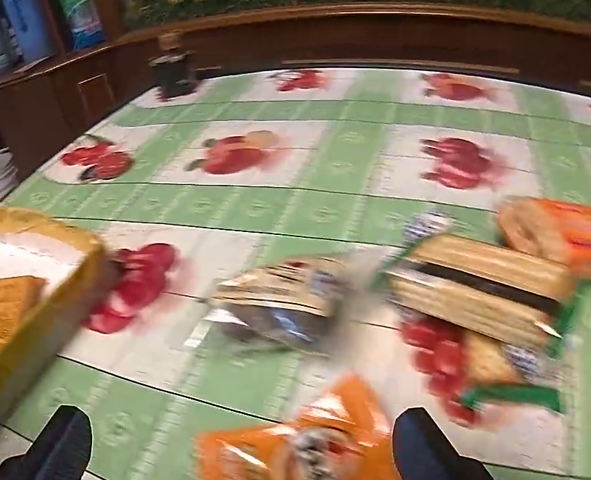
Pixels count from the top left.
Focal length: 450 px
Order the orange snack bag at (285, 472) and the point at (297, 362) by distance to the camera: which is closest?
Answer:
the orange snack bag at (285, 472)
For this image, is the point at (386, 402) less than 40 centimeters away from the camera? True or false?
Answer:
true
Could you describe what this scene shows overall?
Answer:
A table is covered with a green and white checked cloth decorated with red fruit. Several wrapped packets, some orange and some clear or tan, lie on it, with part of a yellow-edged container at the left. Two dark gripper tips show at the bottom edge.
Based on this photo, what's the distance between the dark jar at (175, 72) and the orange biscuit pack at (568, 234), in centimetres?
Answer:
roughly 52.8 centimeters
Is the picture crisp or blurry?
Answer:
The picture is rather blurry, with soft edges on the packets and the cloth pattern.
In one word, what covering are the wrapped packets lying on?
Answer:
Tablecloth
The dark jar at (175, 72) vs the orange biscuit pack at (568, 234): is the first one nearer the camera? True or false?
Answer:
false
